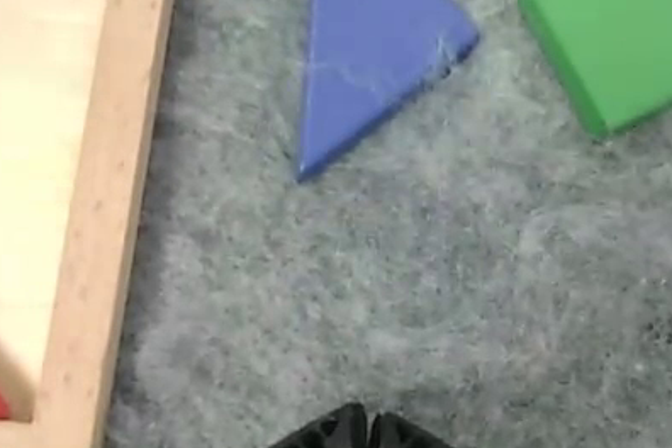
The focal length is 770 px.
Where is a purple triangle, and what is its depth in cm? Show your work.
Pixel: (367, 21)
Edges: (307, 39), (469, 51)
Apparent size = √((469 - 307)² + (51 - 39)²) = 162 px
Real size ≈ 3.4 cm
Distance = focal length · real size / apparent size = 770 · 3.4 / 162 = 16.2 cm
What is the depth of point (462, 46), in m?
0.161
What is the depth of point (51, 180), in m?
0.144
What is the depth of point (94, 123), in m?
0.140
